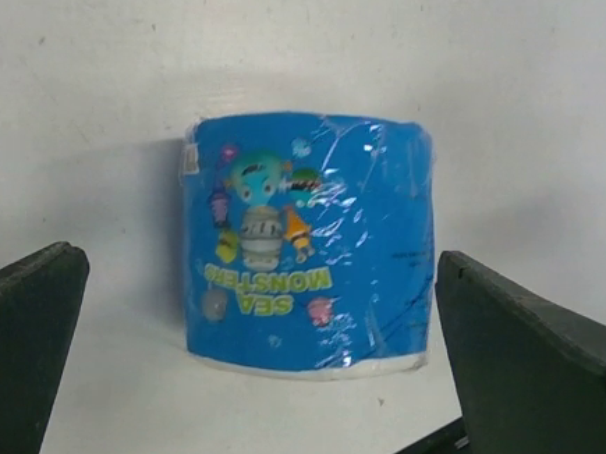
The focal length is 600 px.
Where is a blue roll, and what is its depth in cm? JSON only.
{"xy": [308, 184], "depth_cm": 22.3}
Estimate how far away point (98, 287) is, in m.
0.277
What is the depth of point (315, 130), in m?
0.224
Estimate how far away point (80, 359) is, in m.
0.271
